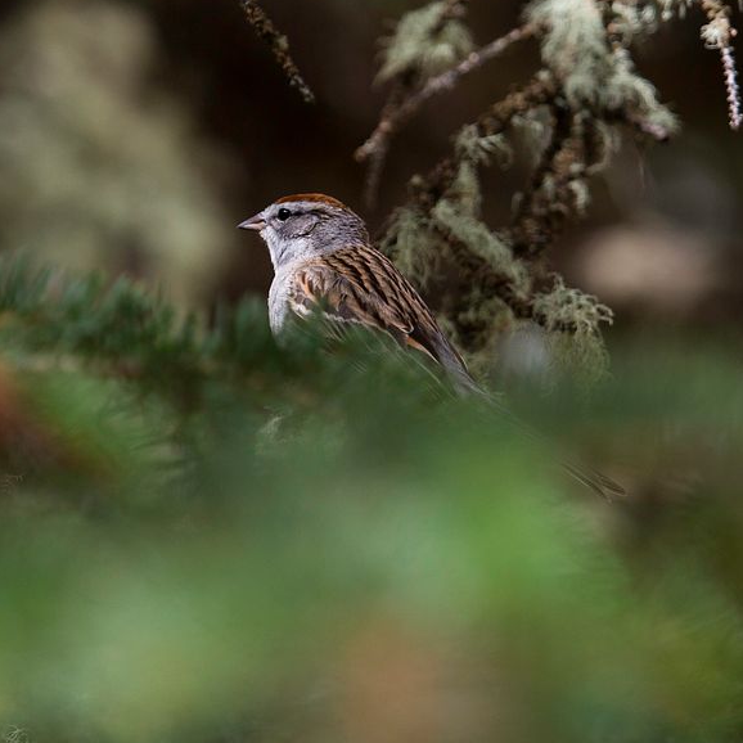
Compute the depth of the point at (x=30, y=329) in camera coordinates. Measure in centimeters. 31.5 cm
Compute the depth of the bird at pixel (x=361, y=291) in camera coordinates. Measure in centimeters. 55.5 cm
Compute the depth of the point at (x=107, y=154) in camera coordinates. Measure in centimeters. 63.7 cm
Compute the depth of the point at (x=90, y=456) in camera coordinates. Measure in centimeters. 30.6 cm
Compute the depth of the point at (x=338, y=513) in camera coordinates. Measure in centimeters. 28.6 cm
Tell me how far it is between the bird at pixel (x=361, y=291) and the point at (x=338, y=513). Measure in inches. 10.8 in
